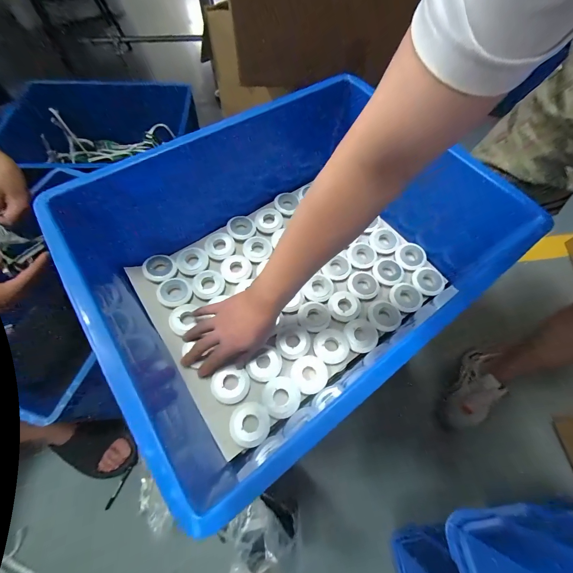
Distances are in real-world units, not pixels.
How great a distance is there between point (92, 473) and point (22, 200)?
636 mm

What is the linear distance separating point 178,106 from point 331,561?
1428 millimetres

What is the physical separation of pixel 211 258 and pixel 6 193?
40.3 centimetres

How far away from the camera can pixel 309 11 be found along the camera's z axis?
49.3cm

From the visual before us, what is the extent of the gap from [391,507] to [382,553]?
0.117 metres

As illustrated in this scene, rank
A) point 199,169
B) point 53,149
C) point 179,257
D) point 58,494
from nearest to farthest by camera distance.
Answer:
point 199,169
point 179,257
point 58,494
point 53,149

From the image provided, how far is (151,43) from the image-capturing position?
4.037 ft

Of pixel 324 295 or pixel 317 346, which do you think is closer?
pixel 317 346

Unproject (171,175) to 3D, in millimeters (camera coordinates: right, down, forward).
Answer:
(-179, -173, 416)

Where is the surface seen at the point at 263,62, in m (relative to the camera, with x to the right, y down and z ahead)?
(-0.047, -0.463, 0.551)

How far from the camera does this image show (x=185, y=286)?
479mm

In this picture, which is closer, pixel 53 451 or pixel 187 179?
pixel 187 179

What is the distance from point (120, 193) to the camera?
382 mm

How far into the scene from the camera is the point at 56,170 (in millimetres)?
686

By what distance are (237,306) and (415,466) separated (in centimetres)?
87.7

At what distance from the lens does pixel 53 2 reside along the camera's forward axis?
124.6cm

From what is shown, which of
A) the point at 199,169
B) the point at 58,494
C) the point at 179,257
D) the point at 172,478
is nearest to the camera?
the point at 172,478

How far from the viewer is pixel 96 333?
257mm

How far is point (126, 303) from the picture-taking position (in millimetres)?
426

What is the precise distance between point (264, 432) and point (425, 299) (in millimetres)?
365

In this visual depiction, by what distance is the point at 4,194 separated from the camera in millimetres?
496

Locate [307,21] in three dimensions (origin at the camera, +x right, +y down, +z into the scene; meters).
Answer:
(0.040, -0.508, 0.510)

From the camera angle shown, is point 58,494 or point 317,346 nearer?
point 317,346
